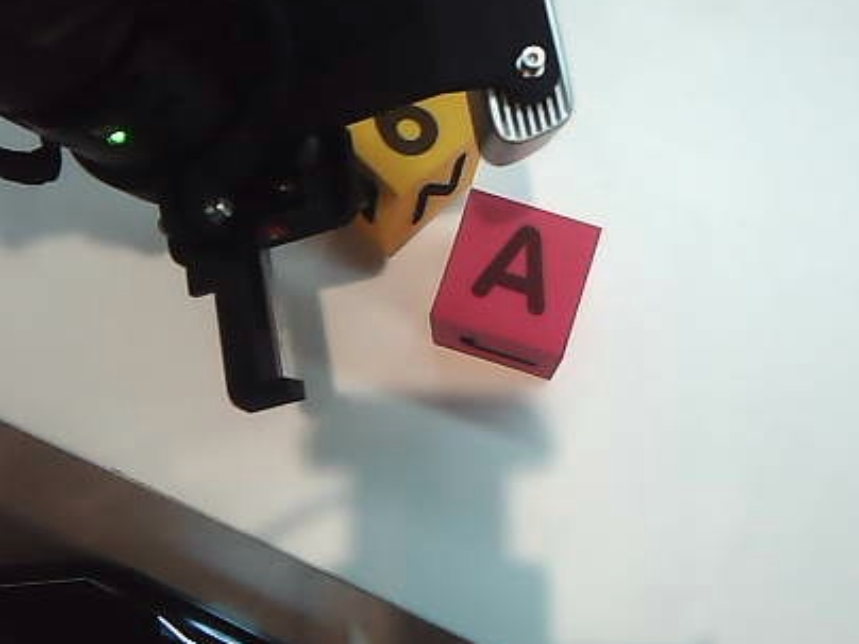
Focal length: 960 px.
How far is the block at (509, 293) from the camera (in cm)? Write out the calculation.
True size ≈ 6.2 cm
Edge pixels: (489, 360), (536, 208)
Apparent size = sqrt((536 - 489)^2 + (360 - 208)^2) = 159 px
Depth = focal length * true size / apparent size = 960 * 6.2 / 159 = 37.4 cm
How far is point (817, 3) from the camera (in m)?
0.431
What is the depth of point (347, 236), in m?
0.400
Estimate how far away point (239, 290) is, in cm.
24.9
